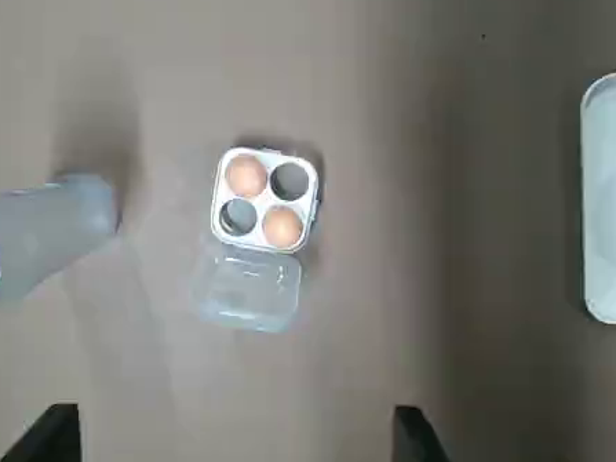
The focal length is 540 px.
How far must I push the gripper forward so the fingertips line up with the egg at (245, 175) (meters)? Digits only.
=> 0.401
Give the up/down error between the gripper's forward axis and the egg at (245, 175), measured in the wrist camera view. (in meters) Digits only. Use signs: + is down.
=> -0.066
